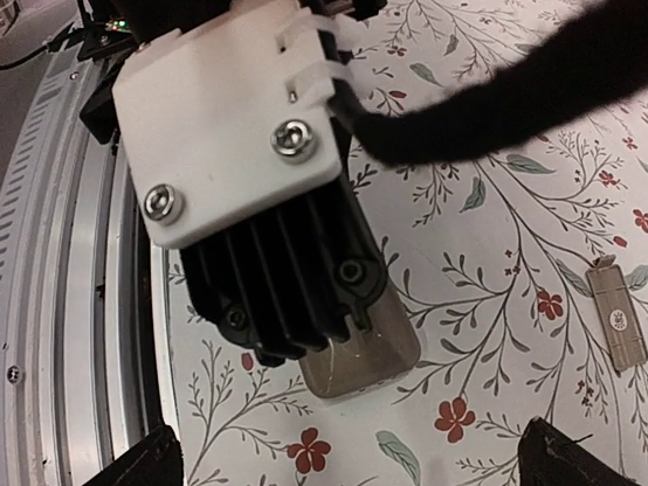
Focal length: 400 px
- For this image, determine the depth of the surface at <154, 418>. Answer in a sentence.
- The surface at <154, 418> lies at roughly 16.7 cm from the camera.
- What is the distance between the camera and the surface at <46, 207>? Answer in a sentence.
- As far as I can tell, the surface at <46, 207> is 23.2 cm from the camera.
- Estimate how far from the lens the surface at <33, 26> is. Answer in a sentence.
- As far as I can tell, the surface at <33, 26> is 41.4 cm from the camera.
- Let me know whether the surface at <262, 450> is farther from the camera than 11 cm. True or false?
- true
